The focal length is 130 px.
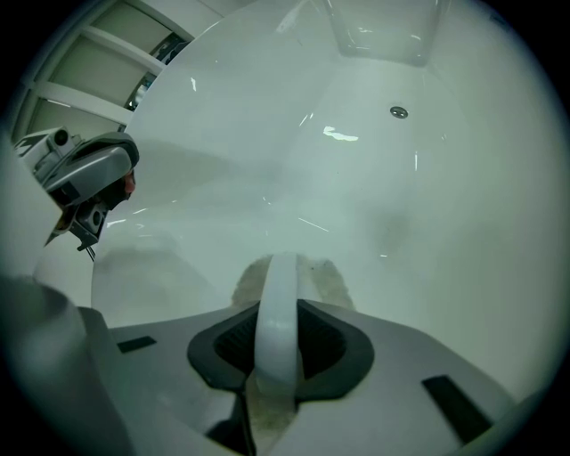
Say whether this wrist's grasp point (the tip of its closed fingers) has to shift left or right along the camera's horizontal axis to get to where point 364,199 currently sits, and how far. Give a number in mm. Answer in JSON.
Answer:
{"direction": "right", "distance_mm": 231}

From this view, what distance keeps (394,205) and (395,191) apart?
0.042 meters

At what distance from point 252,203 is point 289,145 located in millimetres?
263

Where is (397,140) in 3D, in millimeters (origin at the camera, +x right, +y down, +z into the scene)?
(353, -294, 298)

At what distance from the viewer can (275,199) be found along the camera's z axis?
440 millimetres

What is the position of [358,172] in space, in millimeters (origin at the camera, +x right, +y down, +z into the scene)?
(219, -185, 353)

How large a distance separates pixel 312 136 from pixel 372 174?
10.06 inches

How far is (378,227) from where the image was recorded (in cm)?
31.5

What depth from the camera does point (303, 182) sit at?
42.4cm

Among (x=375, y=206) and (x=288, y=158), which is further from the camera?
(x=288, y=158)

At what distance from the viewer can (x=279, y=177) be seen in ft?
1.484

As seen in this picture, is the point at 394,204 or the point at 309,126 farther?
the point at 309,126

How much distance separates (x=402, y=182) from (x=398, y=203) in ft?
0.216

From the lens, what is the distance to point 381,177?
1.056 feet

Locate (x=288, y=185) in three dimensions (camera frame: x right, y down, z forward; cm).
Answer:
(1.1, -16.4, 44.1)

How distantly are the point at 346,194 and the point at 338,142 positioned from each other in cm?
19.1

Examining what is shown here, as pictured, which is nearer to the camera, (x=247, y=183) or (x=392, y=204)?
(x=392, y=204)

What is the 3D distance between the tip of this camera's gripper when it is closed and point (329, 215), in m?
0.320

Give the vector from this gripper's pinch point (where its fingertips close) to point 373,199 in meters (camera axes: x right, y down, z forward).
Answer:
(0.253, -0.148, 0.223)

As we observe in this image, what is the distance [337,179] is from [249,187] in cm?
29.0

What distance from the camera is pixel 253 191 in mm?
443

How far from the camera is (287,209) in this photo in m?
0.425

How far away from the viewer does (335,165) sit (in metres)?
0.384

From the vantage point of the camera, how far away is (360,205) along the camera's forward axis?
34.5 cm
